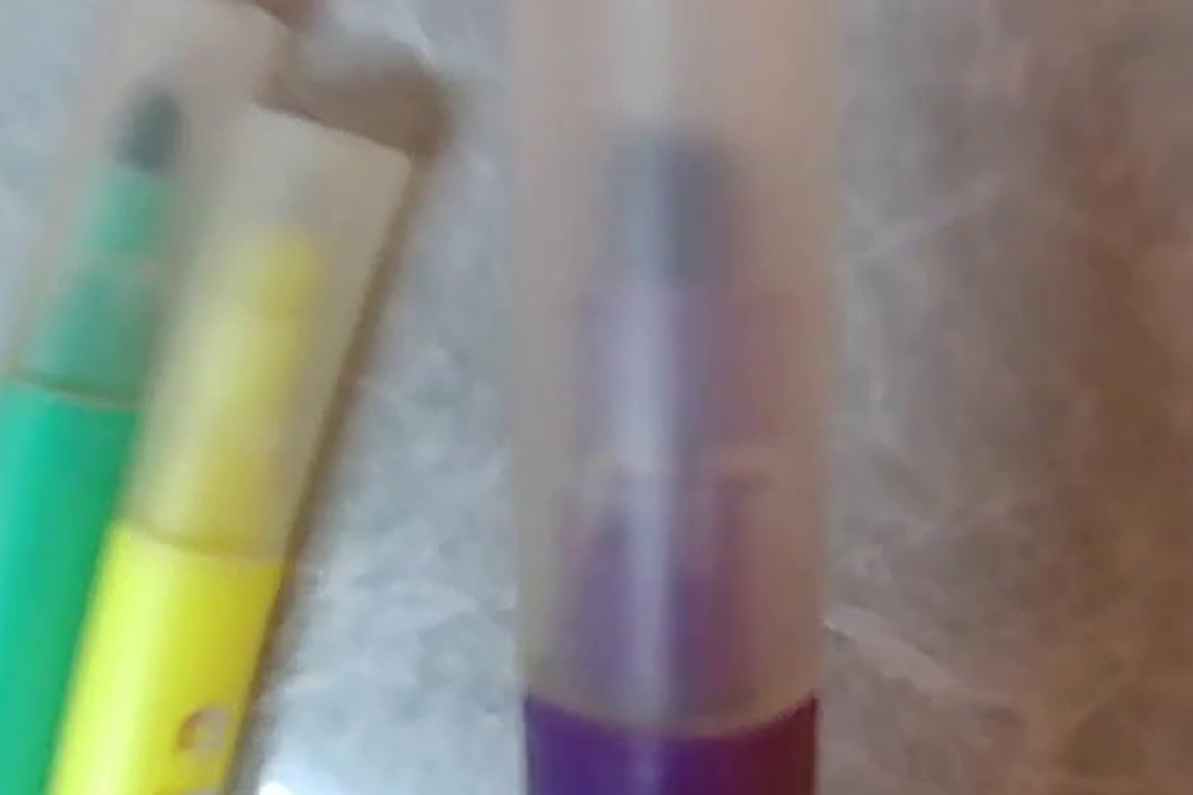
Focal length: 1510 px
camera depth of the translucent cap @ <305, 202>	4.7 inches.
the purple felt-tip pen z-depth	2.6 inches.
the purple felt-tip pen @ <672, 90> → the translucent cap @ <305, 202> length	2.4 inches.
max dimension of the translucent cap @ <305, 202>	1.4 inches.
